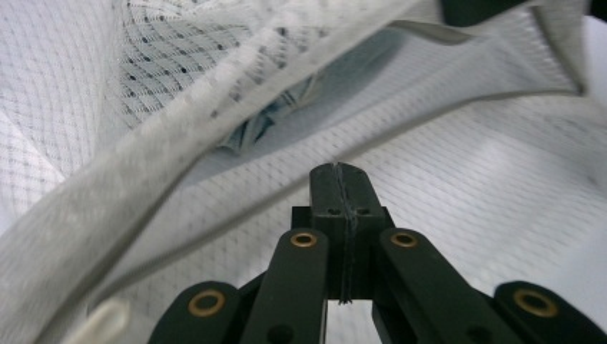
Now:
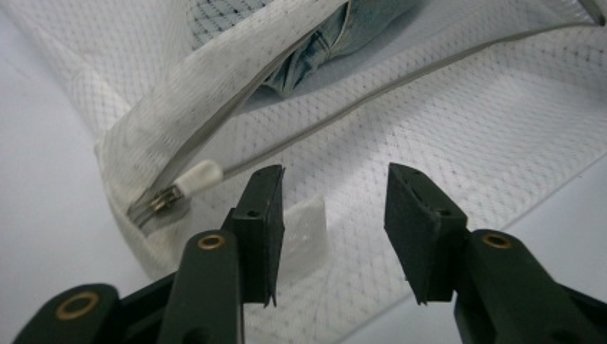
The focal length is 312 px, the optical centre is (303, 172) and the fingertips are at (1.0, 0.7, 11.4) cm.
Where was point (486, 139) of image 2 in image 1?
[463, 219]
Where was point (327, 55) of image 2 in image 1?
[293, 108]
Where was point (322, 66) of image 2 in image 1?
[289, 116]
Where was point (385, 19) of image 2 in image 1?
[361, 67]
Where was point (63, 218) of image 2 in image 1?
out of view
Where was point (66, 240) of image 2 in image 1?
out of view
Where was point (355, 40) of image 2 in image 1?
[327, 89]
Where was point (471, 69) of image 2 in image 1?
[450, 128]
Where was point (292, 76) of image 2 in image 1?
[251, 134]
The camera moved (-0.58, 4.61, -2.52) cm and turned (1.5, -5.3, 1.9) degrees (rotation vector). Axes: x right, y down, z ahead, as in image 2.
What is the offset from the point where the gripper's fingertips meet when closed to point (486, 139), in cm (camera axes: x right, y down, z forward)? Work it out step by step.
Same point in image 1: (463, 219)
Lens distortion: small
With the camera's turn undone = (463, 219) rotated by (-1.5, 5.3, -1.9) degrees = (504, 224)
Shift in y = 224 - 139 = 85 px
Pixels from centre = 224 - 172 = 52 px
Depth = (focal length * move down - pixels from centre * move ahead) / shift = (312 * 4.61 - 52 * (-2.52)) / 85 = (1438.32 - (-131.04)) / 85 = 1569.36 / 85 = 18.5 cm
Right of the camera = (x - centre x) * depth / focal length = (486 - 303) * 18.5 / 312 = 10.9 cm
Down from the camera = (y - centre y) * depth / focal length = (139 - 172) * 18.5 / 312 = -2.0 cm
From the fingertips = (right, down, depth) - fingertips = (10.9, -2.0, 18.5) - (1.0, 0.7, 11.4) = (9.9, -2.7, 7.1) cm
Would closing now pinch that exact spot? no
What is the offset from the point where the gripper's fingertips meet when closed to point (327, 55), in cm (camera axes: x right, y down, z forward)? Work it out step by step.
Same point in image 1: (293, 108)
Lens distortion: small
With the camera's turn undone = (293, 108) rotated by (-1.5, 5.3, -1.9) degrees = (320, 116)
Shift in y = 116 - 55 = 61 px
Pixels from centre = 116 - 172 = -56 px
Depth = (focal length * move down - pixels from centre * move ahead) / shift = (312 * 4.61 - (-56) * (-2.52)) / 61 = (1438.32 - 141.12) / 61 = 1297.2 / 61 = 21.3 cm
Right of the camera = (x - centre x) * depth / focal length = (327 - 303) * 21.3 / 312 = 1.6 cm
Down from the camera = (y - centre y) * depth / focal length = (55 - 172) * 21.3 / 312 = -8.0 cm
From the fingertips = (right, down, depth) - fingertips = (1.6, -8.0, 21.3) - (1.0, 0.7, 11.4) = (0.6, -8.7, 9.9) cm
Would closing now pinch that exact spot? no
